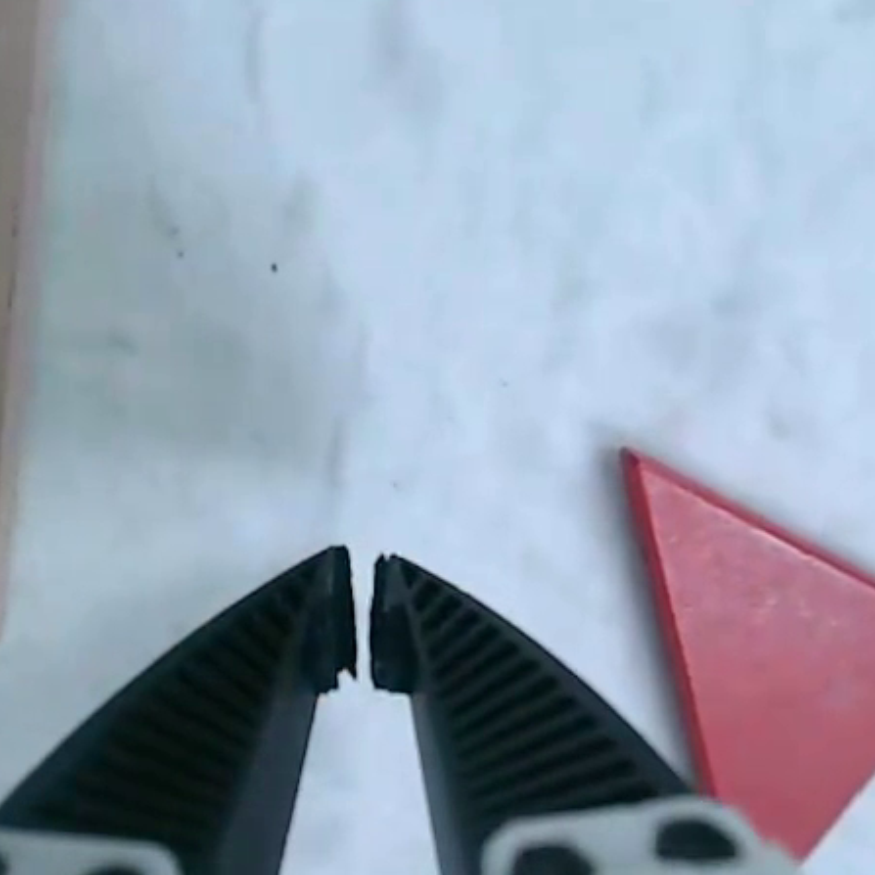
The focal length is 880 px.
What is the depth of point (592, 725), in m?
0.094
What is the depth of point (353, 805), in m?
0.163
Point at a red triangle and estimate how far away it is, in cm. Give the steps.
Position in the image: (782, 643)
Edge pixels: (692, 751), (803, 542)
Span in pixels = sqrt((803 - 692)^2 + (751 - 542)^2) = 237 px
Actual span: about 4.1 cm
Distance from the camera = focal length * actual span / span in pixels = 880 * 4.1 / 237 = 15.2 cm
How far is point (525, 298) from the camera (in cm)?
13.6
